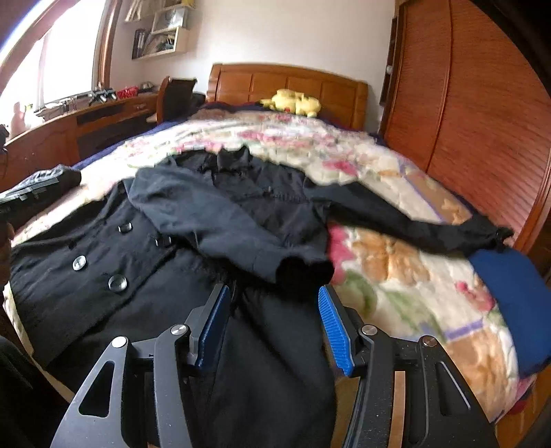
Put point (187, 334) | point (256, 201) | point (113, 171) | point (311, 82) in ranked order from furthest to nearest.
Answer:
point (311, 82)
point (113, 171)
point (256, 201)
point (187, 334)

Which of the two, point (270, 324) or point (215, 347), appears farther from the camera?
point (270, 324)

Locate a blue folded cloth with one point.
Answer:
(510, 303)

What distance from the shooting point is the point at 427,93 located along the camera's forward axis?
2.380 feet

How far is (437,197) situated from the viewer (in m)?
0.47

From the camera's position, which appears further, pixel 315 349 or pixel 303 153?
pixel 303 153

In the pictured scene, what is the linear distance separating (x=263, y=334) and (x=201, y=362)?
0.11m

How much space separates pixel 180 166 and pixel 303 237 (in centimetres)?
36.7

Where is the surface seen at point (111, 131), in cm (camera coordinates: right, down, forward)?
(-121.5, -77.0, 108.7)

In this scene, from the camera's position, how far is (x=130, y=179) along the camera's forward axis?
379 mm

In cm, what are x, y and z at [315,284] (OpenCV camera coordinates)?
(4.1, 4.9, 20.4)

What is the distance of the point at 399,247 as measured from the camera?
12.64 inches

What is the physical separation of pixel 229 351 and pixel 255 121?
4.590 ft

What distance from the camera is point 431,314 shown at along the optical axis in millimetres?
201

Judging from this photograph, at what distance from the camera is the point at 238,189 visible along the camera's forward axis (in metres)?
0.41

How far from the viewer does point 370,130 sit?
5.380 ft

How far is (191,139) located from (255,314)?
81.9 cm

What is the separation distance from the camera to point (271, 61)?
138.8cm
